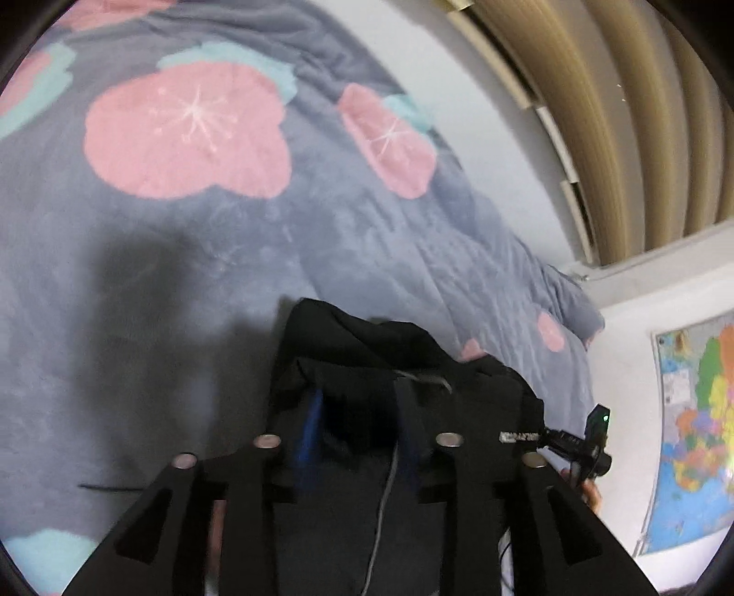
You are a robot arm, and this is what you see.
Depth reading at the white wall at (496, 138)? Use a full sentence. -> The photo places the white wall at (496, 138) at a depth of 44.9 centimetres.
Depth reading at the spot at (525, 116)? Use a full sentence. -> The photo places the spot at (525, 116) at a depth of 37.9 centimetres.
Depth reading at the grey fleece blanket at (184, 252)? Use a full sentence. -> The photo places the grey fleece blanket at (184, 252) at a depth of 16.3 centimetres.
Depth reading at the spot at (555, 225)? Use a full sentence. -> The photo places the spot at (555, 225) at a depth of 63.7 centimetres.
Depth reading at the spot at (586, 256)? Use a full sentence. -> The photo places the spot at (586, 256) at a depth of 68.3 centimetres.
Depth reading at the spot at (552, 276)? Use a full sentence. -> The photo places the spot at (552, 276) at a depth of 70.1 centimetres.
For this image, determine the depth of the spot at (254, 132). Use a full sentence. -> The distance from the camera to the spot at (254, 132) is 20.9 centimetres.
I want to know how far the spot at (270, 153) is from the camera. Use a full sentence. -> The estimated depth of the spot at (270, 153) from the camera is 22.0 centimetres.
